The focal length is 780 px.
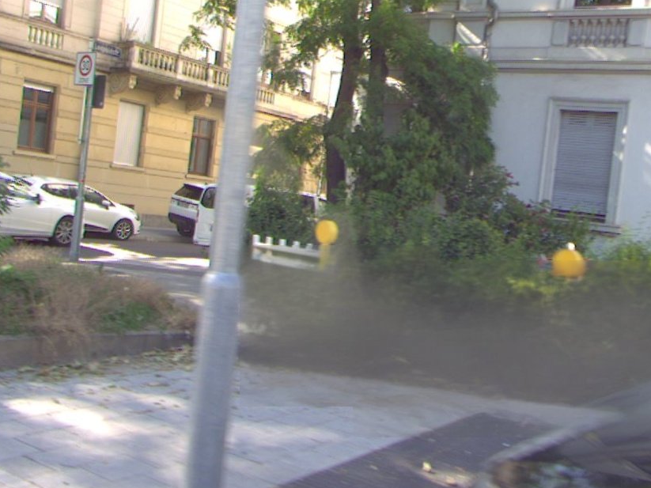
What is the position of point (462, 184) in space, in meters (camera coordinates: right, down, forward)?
(2.20, -0.91, 12.30)

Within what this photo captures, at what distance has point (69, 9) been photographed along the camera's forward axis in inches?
1003

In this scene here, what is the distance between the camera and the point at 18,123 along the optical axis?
24.8m

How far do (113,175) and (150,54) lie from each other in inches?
157

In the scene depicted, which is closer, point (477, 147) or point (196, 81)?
point (477, 147)

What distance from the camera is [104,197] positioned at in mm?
22796

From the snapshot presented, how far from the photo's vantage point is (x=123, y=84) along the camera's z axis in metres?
25.9

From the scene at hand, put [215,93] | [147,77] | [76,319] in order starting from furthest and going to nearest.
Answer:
[215,93] > [147,77] > [76,319]

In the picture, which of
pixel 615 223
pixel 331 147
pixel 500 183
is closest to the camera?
pixel 500 183

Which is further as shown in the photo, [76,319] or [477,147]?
[477,147]

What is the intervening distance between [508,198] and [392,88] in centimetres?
282

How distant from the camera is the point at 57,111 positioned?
25.6m

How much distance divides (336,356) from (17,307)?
104 inches

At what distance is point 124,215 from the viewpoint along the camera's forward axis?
23243 mm

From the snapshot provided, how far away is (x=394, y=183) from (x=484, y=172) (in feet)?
7.03

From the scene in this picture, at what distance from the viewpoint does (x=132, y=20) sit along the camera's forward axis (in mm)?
26961

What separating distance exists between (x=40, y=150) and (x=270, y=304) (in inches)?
787

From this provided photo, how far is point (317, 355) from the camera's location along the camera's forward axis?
709cm

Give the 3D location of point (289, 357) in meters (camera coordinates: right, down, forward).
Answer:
(-0.33, 1.07, 7.80)

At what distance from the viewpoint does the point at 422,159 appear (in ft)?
40.6

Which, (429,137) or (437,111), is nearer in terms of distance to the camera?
(429,137)

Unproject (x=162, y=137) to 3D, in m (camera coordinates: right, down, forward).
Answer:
(-5.55, -3.57, 28.09)

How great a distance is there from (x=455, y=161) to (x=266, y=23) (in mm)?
9866
